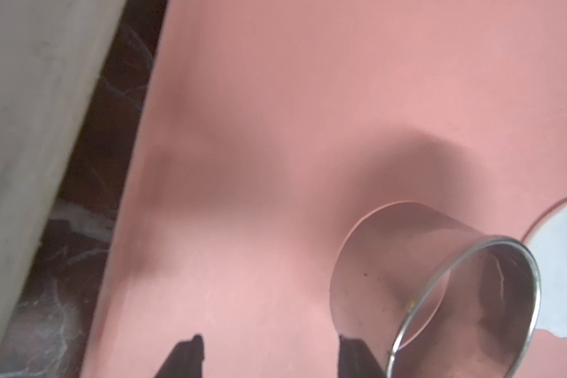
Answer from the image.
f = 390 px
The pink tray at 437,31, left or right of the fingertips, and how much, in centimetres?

6.0 cm to the right.

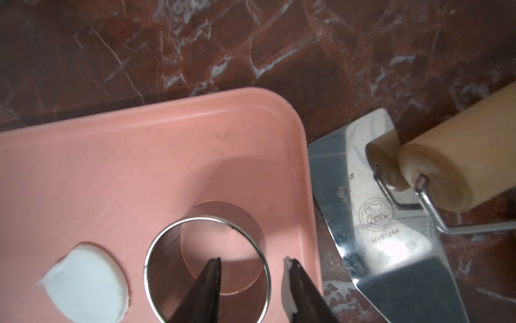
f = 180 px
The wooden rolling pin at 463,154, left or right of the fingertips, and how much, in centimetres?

9.6 cm to the right.

